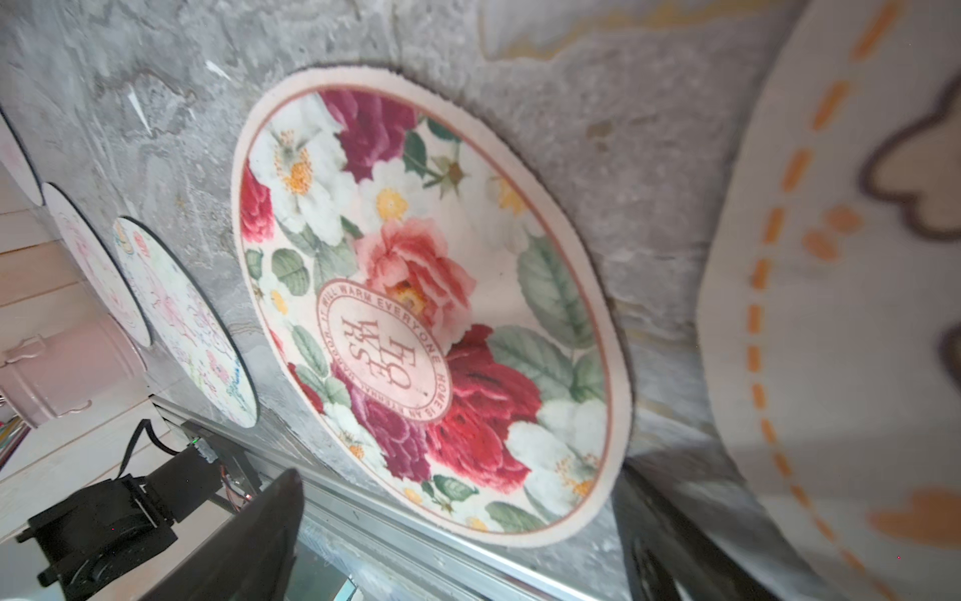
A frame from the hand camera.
gripper has to go right for the coaster at pixel [425, 291]? No.
Along the gripper's pointing direction, would the coaster at pixel [425, 291] lie beyond a 2 in advance? No.
Camera frame question: should the TCP go up or down to point at the coaster at pixel [425, 291]? Tell me briefly. Nudge it up.
